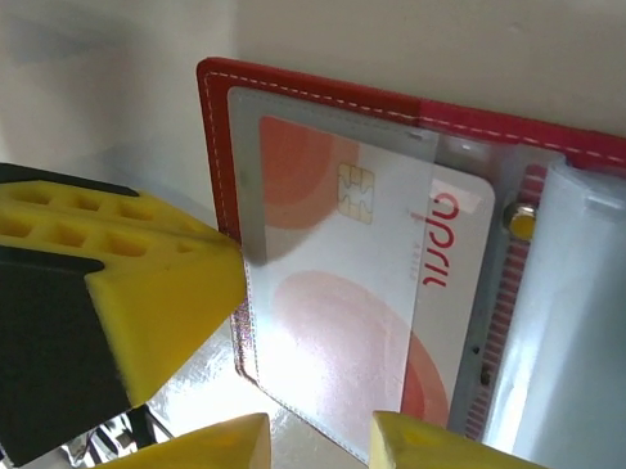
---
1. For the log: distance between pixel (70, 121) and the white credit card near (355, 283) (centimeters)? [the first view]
14.9 cm.
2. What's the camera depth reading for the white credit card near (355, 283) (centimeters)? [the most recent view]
10.9 cm.
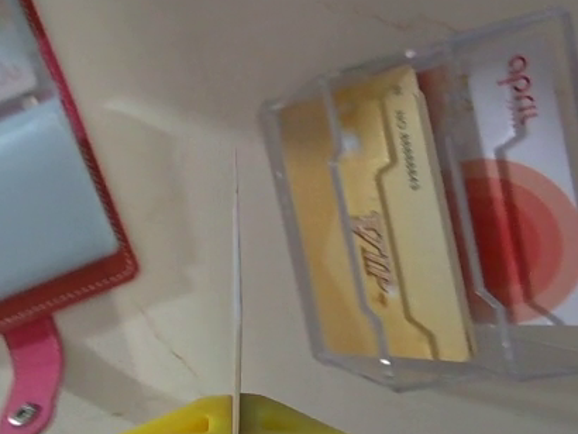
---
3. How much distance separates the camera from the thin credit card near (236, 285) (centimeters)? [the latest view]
21.6 cm.
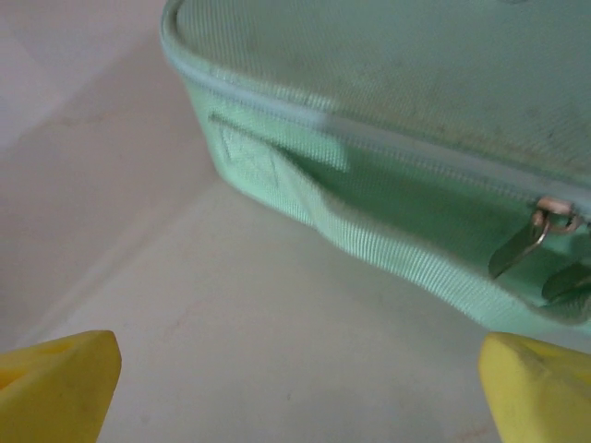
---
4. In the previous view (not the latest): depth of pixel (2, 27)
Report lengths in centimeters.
19.5 cm.
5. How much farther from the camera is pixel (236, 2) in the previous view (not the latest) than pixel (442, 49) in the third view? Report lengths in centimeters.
9.1 cm.
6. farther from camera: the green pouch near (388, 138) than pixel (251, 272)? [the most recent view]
No.
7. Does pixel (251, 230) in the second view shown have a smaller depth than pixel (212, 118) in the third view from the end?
No.
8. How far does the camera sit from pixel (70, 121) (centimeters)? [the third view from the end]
19.9 cm.
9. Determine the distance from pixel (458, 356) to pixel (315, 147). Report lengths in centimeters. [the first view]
5.0 cm.
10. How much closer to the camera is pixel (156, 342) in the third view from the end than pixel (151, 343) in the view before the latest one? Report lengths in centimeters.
10.2 cm.
